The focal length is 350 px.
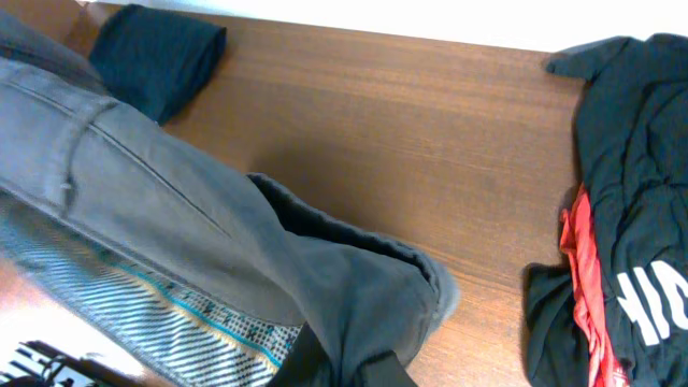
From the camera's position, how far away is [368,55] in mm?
675

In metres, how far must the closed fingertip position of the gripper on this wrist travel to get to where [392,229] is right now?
0.46

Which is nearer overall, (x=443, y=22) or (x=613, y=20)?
(x=613, y=20)

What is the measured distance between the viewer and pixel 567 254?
0.48 m

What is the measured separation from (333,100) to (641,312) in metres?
0.55

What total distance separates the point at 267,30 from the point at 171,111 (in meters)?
0.27

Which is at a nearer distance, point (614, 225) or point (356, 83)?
point (614, 225)

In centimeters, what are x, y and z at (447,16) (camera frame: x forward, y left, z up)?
(60.4, -18.6, 30.7)

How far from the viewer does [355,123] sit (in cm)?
63.0

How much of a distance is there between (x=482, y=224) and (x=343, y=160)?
0.811ft

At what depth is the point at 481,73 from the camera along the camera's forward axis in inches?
24.17

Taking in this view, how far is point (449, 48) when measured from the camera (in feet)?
2.11

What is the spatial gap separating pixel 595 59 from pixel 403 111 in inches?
12.11

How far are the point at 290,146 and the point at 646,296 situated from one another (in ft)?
1.82

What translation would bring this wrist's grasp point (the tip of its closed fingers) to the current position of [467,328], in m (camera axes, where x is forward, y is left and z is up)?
(0.389, -0.176, -0.154)

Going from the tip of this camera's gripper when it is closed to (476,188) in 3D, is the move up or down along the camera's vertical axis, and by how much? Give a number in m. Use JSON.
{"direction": "up", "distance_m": 0.041}

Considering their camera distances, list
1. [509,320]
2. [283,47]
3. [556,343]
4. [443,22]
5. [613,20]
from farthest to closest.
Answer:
1. [283,47]
2. [443,22]
3. [613,20]
4. [509,320]
5. [556,343]

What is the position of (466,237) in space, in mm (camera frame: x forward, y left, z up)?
(526, -189, -67)

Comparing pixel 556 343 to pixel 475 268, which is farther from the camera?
pixel 475 268

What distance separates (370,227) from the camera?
561 millimetres

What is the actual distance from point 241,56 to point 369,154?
37.0cm

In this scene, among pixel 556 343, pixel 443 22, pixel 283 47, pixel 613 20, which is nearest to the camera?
pixel 556 343

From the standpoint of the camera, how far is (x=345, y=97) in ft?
2.14

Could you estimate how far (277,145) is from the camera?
2.119 feet

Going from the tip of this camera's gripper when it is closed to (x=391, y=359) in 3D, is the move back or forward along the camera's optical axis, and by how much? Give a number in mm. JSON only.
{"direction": "back", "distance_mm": 33}

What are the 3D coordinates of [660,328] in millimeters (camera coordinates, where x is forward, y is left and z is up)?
(411, -380, -161)

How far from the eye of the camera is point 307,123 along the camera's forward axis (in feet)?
2.13
